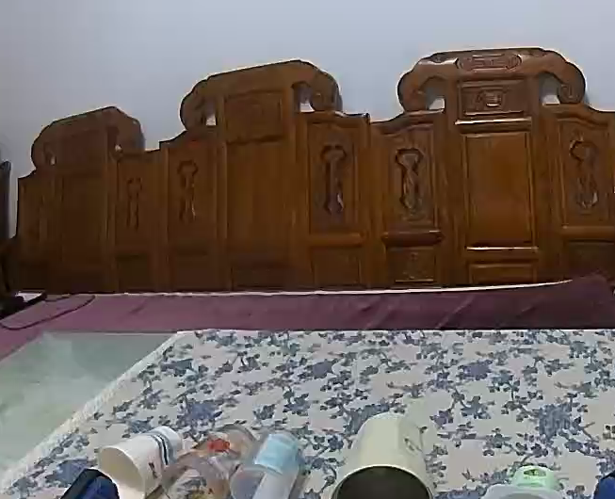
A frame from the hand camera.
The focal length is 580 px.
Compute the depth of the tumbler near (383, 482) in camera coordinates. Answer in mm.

488

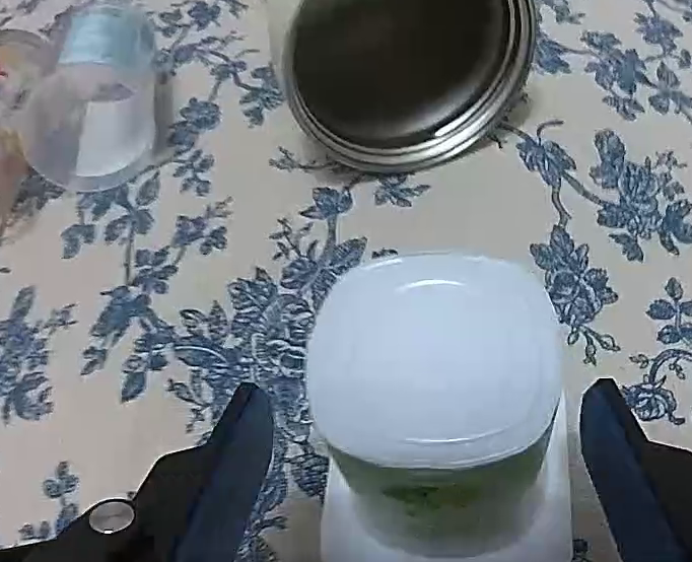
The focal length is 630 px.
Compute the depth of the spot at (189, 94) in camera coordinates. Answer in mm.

288

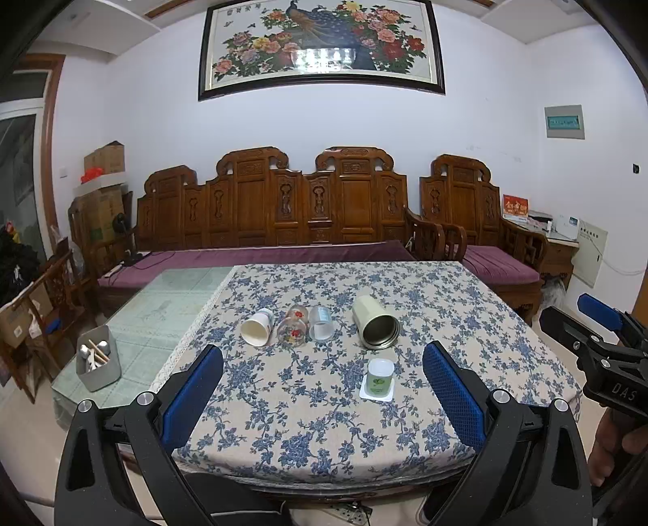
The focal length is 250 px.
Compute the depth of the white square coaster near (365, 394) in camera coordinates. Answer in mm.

428

